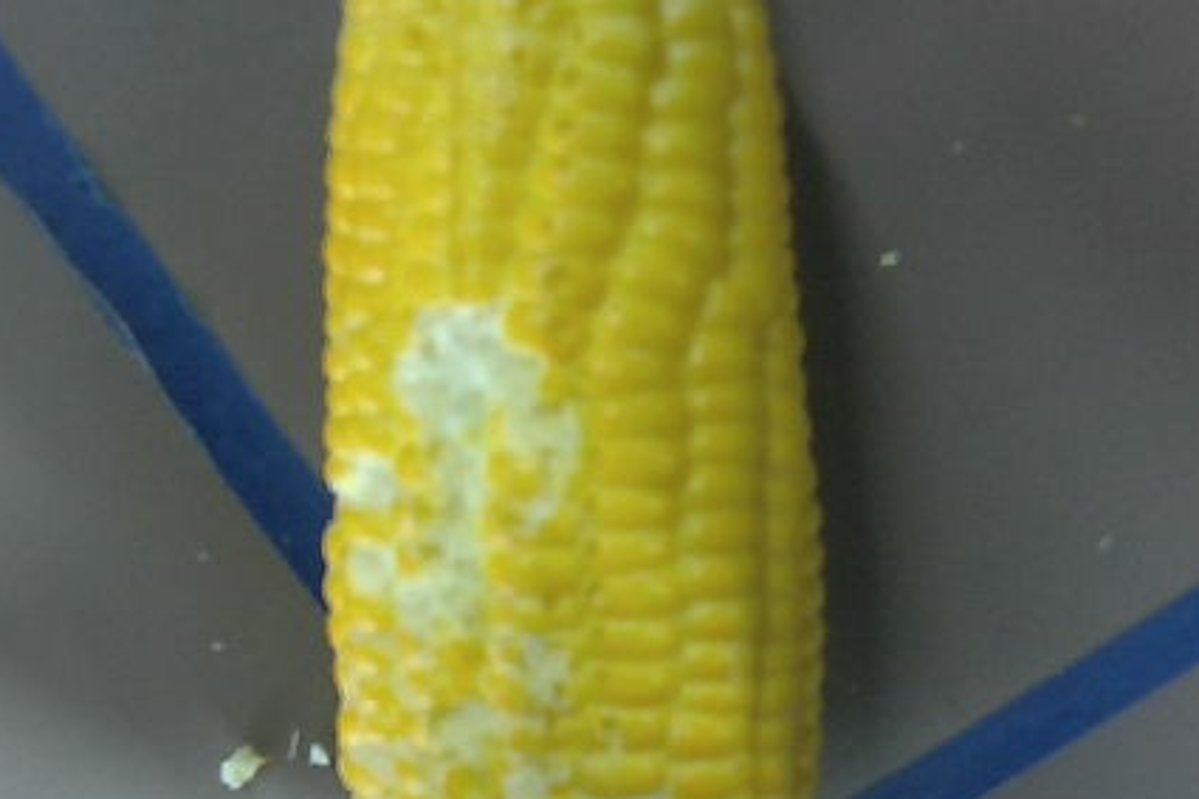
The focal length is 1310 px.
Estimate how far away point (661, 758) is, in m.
0.117
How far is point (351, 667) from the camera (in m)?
0.127
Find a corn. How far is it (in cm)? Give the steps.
Pixel: (571, 546)
Opposite edges: (328, 474), (811, 474)
Size in the image = 811 − 328 = 483 px
True size ≈ 4.5 cm
Depth = focal length × true size / size in the image = 1310 × 4.5 / 483 = 12.2 cm
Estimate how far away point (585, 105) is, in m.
0.108
